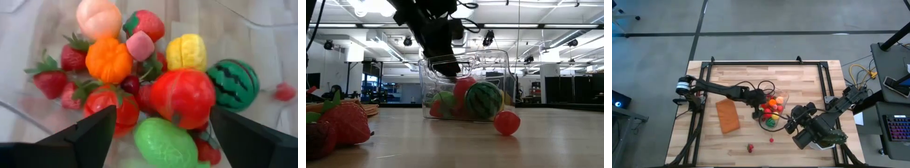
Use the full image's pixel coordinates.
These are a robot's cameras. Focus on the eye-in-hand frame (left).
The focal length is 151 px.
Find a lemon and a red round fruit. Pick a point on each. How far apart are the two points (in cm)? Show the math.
Lemon: at (186, 53), depth ≈ 16.4 cm
Red round fruit: at (183, 97), depth ≈ 12.5 cm
Gap across the image ≈ 4.7 cm
Depth gap = 16.4 - 12.5 = 3.9 cm
Total distance = sqrt(gap across the image^2 + depth gap^2) = sqrt(4.7^2 + 3.9^2) = 6.1 cm
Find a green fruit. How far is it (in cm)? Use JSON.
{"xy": [162, 143], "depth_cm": 13.3}
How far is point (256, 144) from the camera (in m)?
0.066
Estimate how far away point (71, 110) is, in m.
0.177
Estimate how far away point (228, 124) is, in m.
0.085
